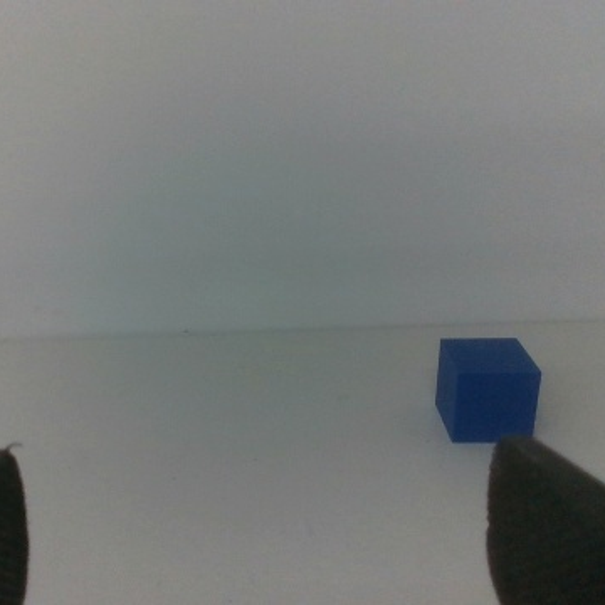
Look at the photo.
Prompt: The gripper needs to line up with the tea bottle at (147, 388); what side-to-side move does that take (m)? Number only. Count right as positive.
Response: not found

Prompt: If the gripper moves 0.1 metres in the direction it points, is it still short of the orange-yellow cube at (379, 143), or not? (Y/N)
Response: not in the image

Prompt: how much do we shift the wrist sideways to center the fingers on the blue cube at (484, 387)
Report lengths in m. Number only. Count right as positive.
Response: +0.150

